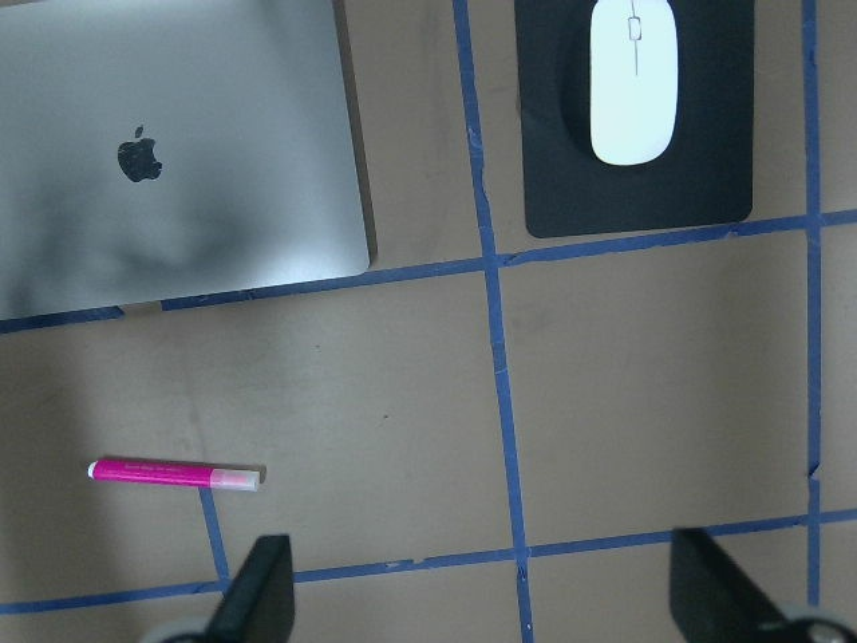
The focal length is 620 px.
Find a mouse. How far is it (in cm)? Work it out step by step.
Pixel: (632, 32)
Edges: (591, 83), (678, 83)
Span in pixels = 678 - 591 = 87 px
True span ≈ 5.9 cm
Depth = focal length × true span / span in pixels = 620 × 5.9 / 87 = 42.0 cm
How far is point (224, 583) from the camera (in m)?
0.52
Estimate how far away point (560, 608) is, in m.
0.52
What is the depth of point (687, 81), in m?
0.44
